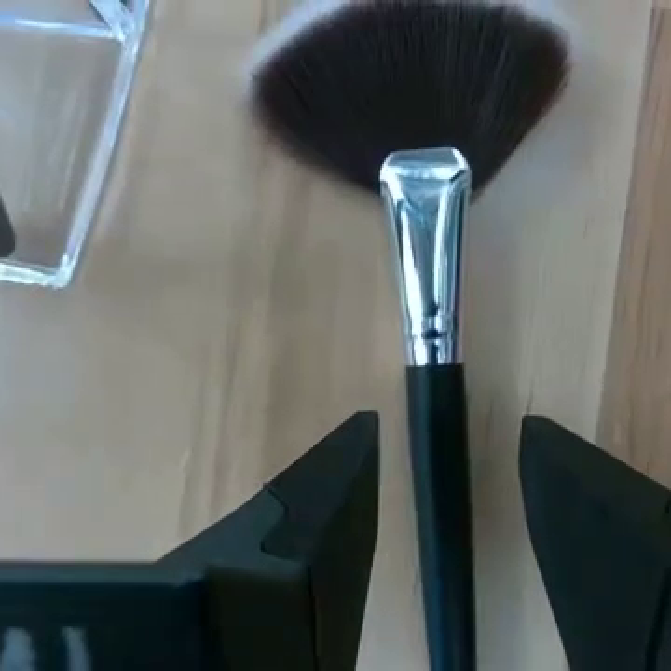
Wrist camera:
Question: How far is the fan brush seen at <427, 280> in front of your fingers, counting only the direction they point in inches?
Answer: roughly 0.9 inches

Question: how much sideways and how much vertical for the gripper to target the fan brush seen at <427, 280>
[inches]
Answer: left by 0.2 inches, up by 1.0 inches

